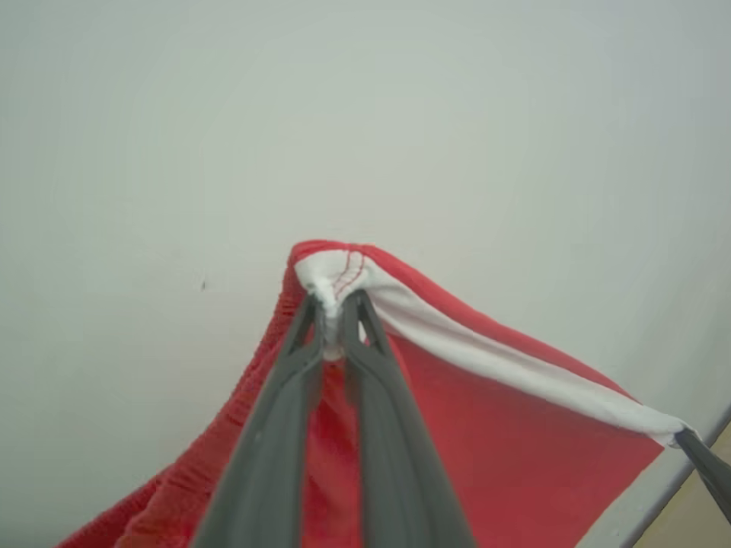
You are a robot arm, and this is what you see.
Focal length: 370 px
**Question:** Tell me how far into the scene the spot at (89, 109) sits, measured from the camera. Report lengths in mm. Roughly is fine. Answer in a sentence.
**Answer:** The spot at (89, 109) sits about 272 mm away.

**Question:** Can you tell if the spot at (30, 367) is more than 140 mm away from the camera? True or false?
**Answer:** True

**Question:** Can you tell how far the spot at (283, 92) is from the camera, in mm? Roughly is fine. Answer in a sentence.
**Answer:** I'd estimate 356 mm.

**Question:** How long would a straight line from the spot at (7, 247) to the spot at (30, 367) be, in mm? Roughly is fine. Tell me briefly.
**Answer:** Estimated: 109 mm.

**Question:** I need to know which is nearer the camera, the spot at (114, 436) or the spot at (643, 105). Answer in a sentence.
**Answer:** It looks like the spot at (114, 436) is nearer.

